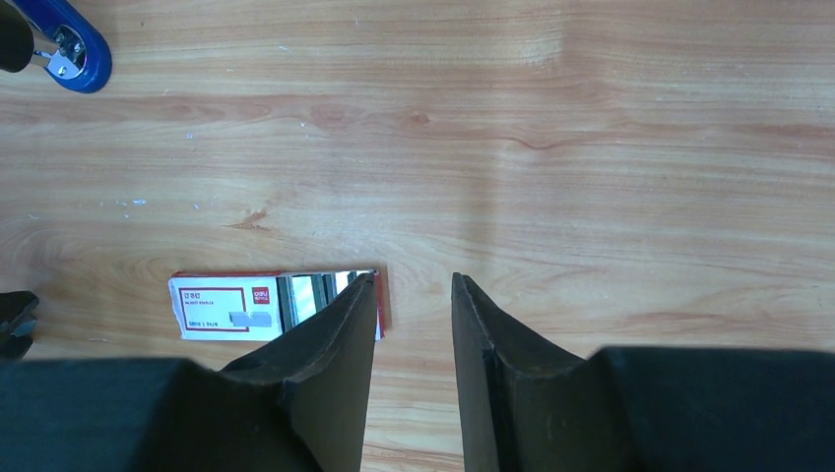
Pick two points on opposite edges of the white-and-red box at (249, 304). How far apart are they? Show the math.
Physical size ≈ 3.9 cm
Opposite edges: (249, 272), (250, 339)
Size in the image = √((250 − 249)² + (339 − 272)²) = 67 px
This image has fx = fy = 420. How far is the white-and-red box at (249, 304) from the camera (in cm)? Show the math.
Distance = focal length × physical size ÷ size in the image = 420 × 3.9 ÷ 67 = 24.4 cm
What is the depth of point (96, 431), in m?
0.03
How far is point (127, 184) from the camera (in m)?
0.25
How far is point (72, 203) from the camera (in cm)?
26.0
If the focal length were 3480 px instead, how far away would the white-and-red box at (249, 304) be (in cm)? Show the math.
Distance = focal length × physical size ÷ size in the image = 3480 × 3.9 ÷ 67 = 202.6 cm
